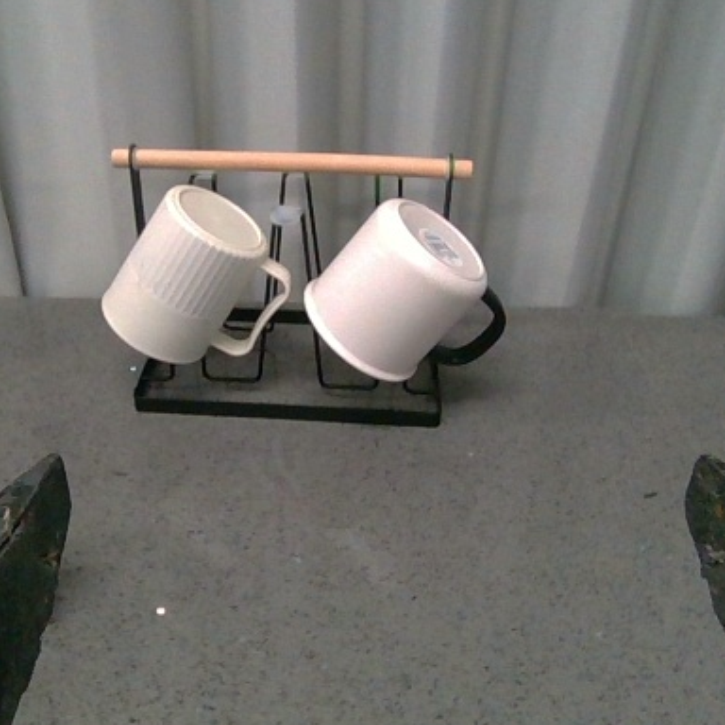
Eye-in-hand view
Q: If the gripper moves 46 centimetres in the direction it points, is it still short of the cup seen at (197,257), or not? True or false?
A: False
Q: In this picture, the cup seen at (197,257) is left of the gripper or right?
A: Left
